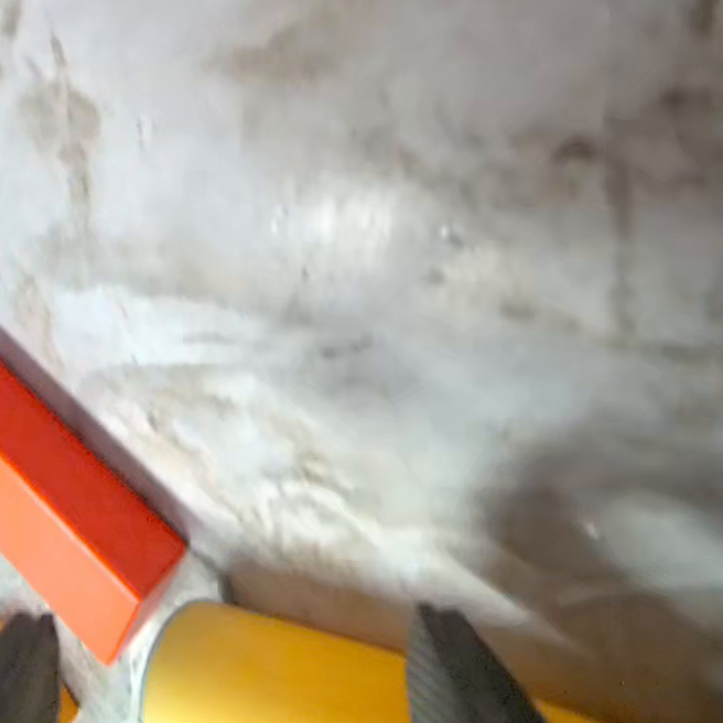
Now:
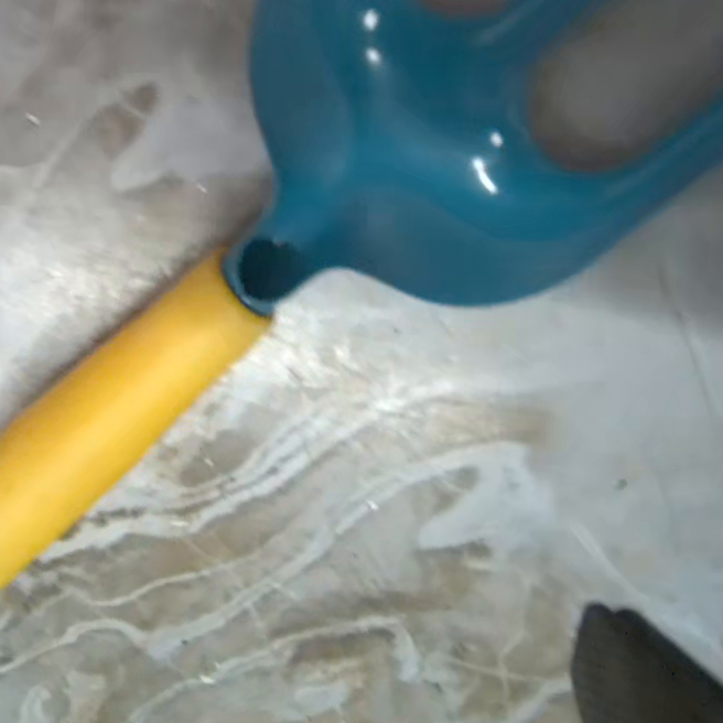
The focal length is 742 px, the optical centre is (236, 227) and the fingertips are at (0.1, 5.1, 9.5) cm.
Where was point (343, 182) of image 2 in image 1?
out of view
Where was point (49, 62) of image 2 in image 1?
[660, 476]
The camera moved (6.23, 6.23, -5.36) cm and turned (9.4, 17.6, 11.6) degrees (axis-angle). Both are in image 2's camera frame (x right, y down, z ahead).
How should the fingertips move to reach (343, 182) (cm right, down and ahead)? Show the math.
Match in image 1: out of view, so can't triangulate
Depth by eye ≈ 12.8 cm
Right of the camera = (x − centre x) × depth ÷ focal length = (343 − 236) × 12.8 ÷ 742 = 1.8 cm
Down from the camera = (y − centre y) × depth ÷ focal length = (182 − 227) × 12.8 ÷ 742 = -0.8 cm
From the fingertips = (right, down, depth) − fingertips = (1.8, -0.8, 12.8) − (0.1, 5.1, 9.5) = (1.7, -5.9, 3.3) cm
Would the fingertips close on that exact spot? no
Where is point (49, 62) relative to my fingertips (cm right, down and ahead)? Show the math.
Match in image 1: (660, 476)
Lens distortion: small
Without the rotation = (660, 476) rotated by (-9.4, -17.6, -11.6) degrees = (460, 514)
Parallax in y = 514 − 62 = 452 px
Pixels from centre = 514 − 227 = 287 px
Depth = (focal length × move down − pixels from centre × move ahead) ÷ parallax = (742 × 6.23 − 287 × (-5.36)) ÷ 452 = (4622.66 − (-1538.32)) ÷ 452 = 6160.98 ÷ 452 = 13.6 cm
Right of the camera ≈ -3.4 cm
Down from the camera ≈ -2.8 cm
From the fingertips = (right, down, depth) − fingertips = (-3.4, -2.8, 13.6) − (0.1, 5.1, 9.5) = (-3.5, -7.9, 4.1) cm
Would the fingertips close on that exact spot? no
